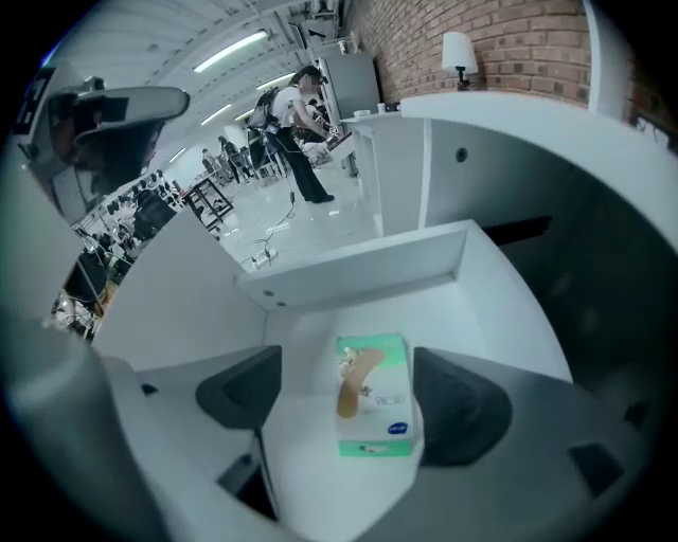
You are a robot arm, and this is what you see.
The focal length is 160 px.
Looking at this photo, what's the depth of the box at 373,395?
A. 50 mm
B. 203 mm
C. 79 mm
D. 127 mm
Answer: D.
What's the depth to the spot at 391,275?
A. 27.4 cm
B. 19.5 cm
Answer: B.
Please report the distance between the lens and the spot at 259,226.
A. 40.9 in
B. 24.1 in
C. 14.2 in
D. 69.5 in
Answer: D.
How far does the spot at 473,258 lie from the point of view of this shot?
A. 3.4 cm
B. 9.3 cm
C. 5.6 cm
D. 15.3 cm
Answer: D.
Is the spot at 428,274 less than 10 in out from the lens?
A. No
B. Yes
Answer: B.
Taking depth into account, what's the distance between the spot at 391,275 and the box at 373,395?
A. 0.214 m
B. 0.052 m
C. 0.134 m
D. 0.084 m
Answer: C.
